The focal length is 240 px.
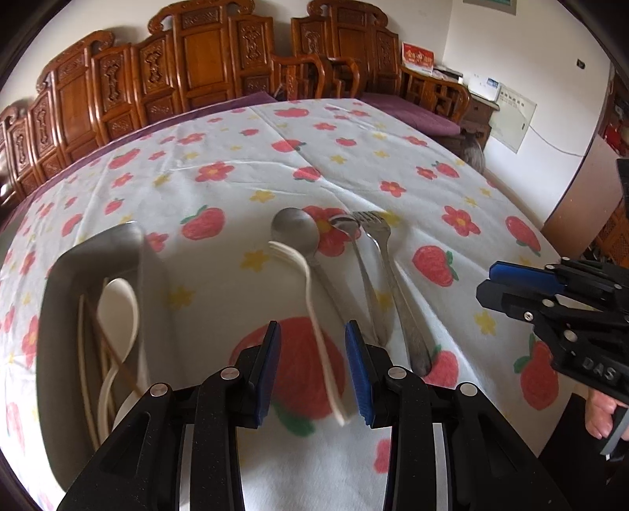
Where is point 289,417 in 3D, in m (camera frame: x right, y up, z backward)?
(-0.016, -0.095, -0.132)

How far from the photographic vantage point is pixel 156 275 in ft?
0.511

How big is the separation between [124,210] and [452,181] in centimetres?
48.4

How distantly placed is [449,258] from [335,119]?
38.4 centimetres

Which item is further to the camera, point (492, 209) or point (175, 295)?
point (492, 209)

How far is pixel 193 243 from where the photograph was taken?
213mm

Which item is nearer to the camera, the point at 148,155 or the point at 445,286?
the point at 445,286

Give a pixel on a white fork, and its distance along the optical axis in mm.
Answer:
(319, 335), 166 mm

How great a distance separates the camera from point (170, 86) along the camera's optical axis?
725 millimetres

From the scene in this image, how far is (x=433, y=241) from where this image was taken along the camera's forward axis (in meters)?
0.234

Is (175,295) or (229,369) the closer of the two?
(229,369)

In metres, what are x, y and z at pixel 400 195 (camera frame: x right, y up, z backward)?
(0.107, 0.090, -0.279)

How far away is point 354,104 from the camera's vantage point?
1.770 ft

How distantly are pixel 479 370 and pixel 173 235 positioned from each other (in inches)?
12.27

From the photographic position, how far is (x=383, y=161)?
33.2cm

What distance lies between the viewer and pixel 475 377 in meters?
0.147

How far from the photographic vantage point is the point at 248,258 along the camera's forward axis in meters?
0.207

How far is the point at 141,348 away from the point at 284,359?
94 millimetres
